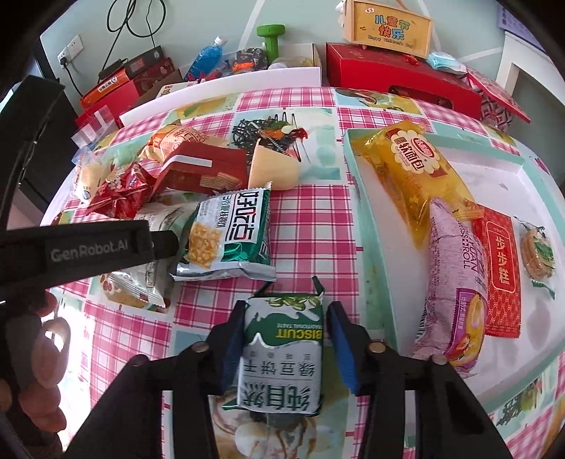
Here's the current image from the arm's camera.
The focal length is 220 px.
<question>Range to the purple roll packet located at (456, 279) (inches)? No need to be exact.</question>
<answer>3 in</answer>
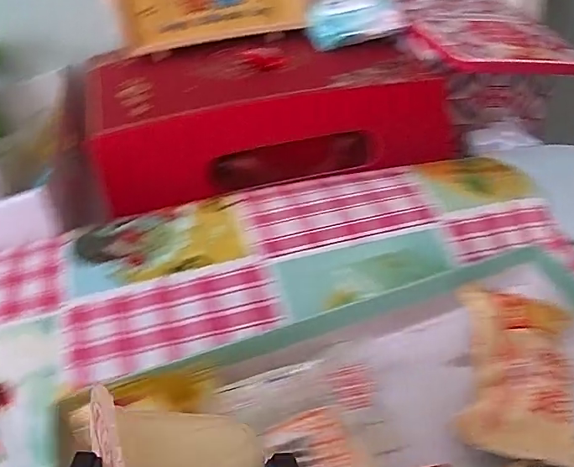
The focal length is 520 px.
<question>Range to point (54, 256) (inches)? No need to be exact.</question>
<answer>13 in</answer>
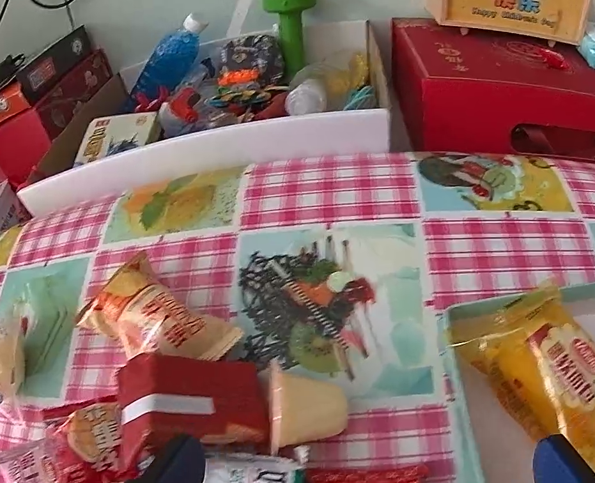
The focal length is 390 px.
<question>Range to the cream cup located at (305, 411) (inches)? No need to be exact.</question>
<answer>7 in</answer>
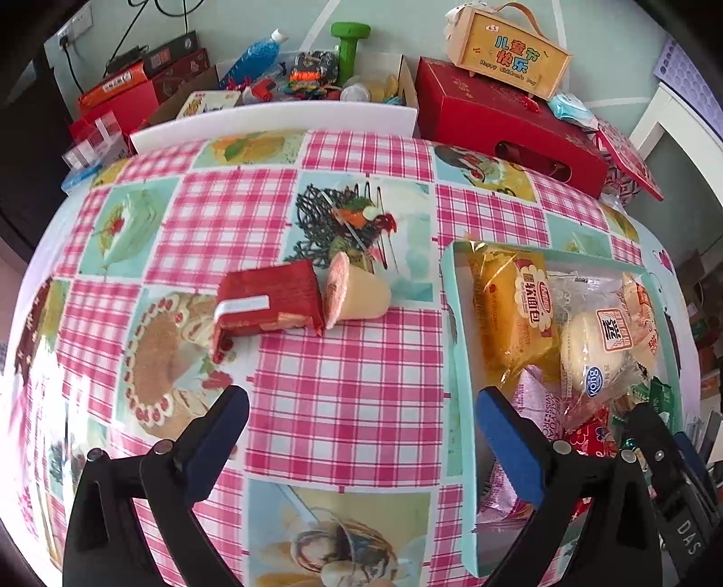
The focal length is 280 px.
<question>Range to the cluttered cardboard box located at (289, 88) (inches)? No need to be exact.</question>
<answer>13 in</answer>
